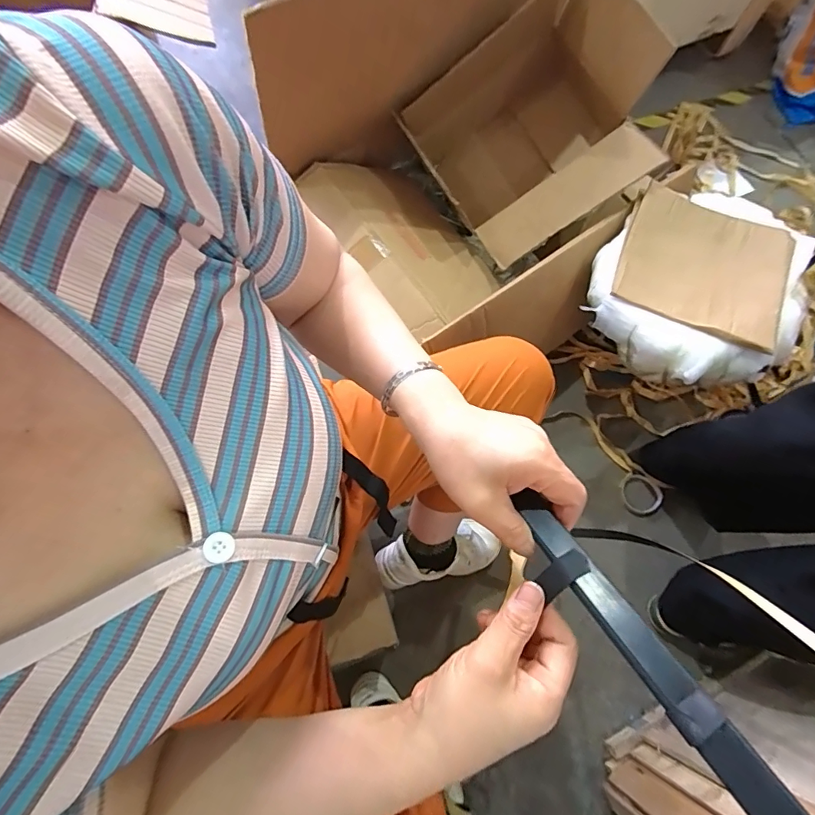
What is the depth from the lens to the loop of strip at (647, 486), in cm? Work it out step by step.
Edge pixels: (641, 473), (641, 517)
Physical span across the line of sight: about 9.1 cm
Apparent span = 517 - 473 = 44 px
Focal length: about 450 px
Depth = focal length * physical span / apparent span = 450 * 9.1 / 44 = 93.1 cm
